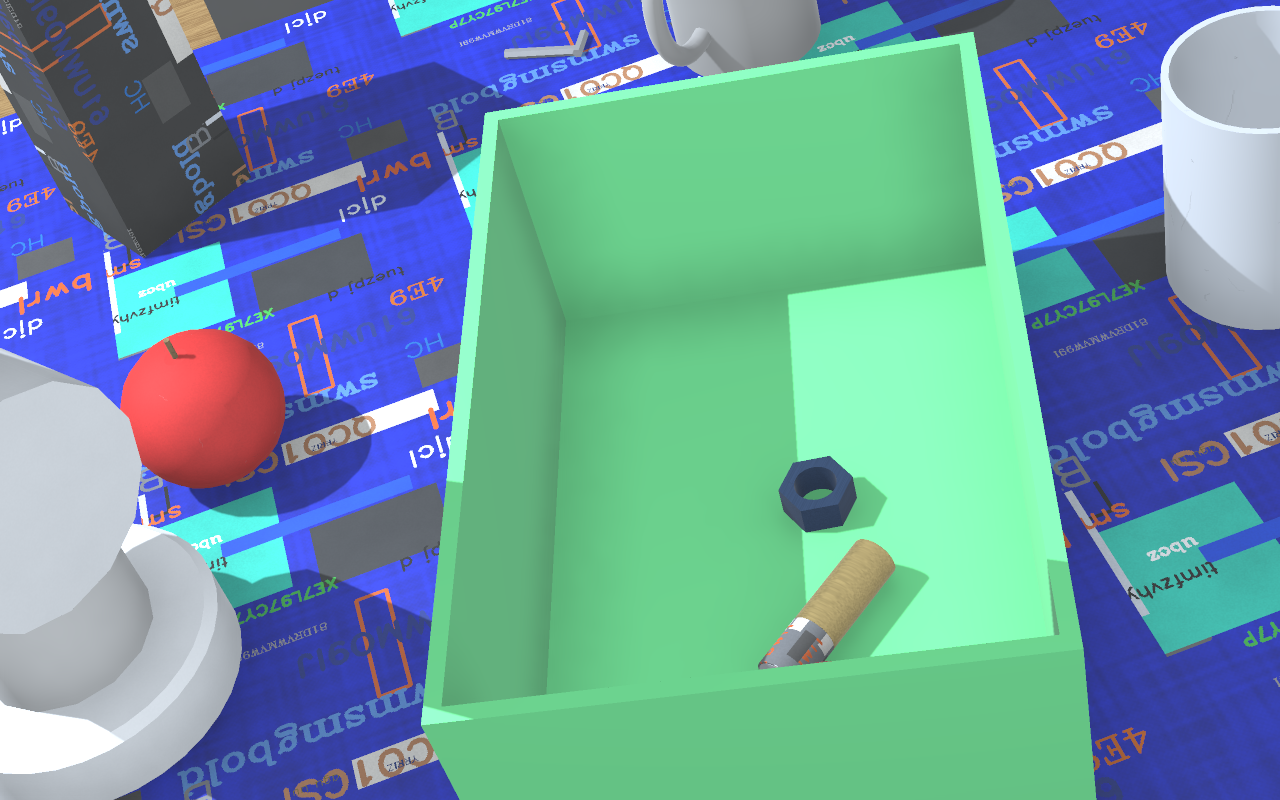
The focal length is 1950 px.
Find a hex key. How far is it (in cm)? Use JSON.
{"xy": [550, 50], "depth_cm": 102.5}
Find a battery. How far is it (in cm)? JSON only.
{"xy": [832, 607], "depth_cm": 72.0}
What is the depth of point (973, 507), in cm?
76.0
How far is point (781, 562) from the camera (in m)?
0.762
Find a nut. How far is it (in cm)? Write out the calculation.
Location: (813, 480)
Edges: (781, 501), (854, 487)
Span in pixels = √((854 − 781)² + (501 − 487)²) = 74 px
Real span ≈ 2.9 cm
Depth = focal length × real span ÷ span in pixels = 1950 × 2.9 ÷ 74 = 76.4 cm
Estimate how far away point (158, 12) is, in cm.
93.1
